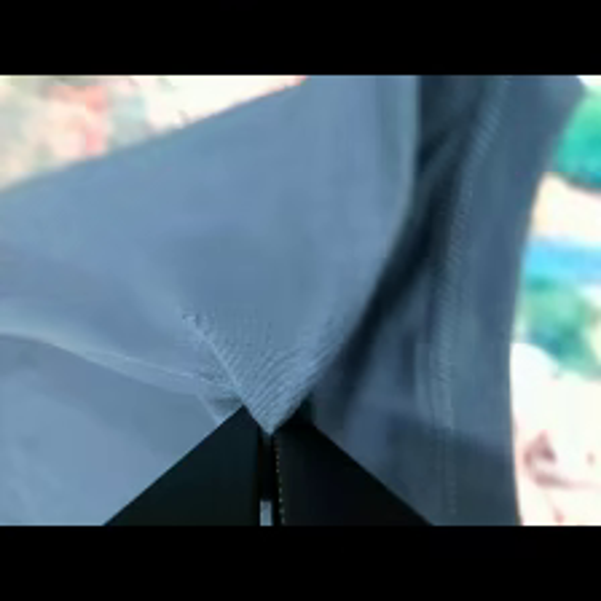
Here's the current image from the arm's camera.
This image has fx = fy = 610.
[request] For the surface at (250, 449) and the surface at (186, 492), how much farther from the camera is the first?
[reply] Close to 0.023 metres.
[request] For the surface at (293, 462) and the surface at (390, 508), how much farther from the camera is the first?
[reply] Close to 0.021 metres.
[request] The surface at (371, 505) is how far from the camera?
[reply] Looks like 0.128 metres.
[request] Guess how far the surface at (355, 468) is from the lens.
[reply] Depth: 0.145 metres.
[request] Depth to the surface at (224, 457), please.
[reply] I'd estimate 0.146 metres.
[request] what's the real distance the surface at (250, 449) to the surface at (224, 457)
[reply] Close to 0.009 metres.
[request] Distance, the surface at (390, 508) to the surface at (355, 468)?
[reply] They're about 0.018 metres apart.
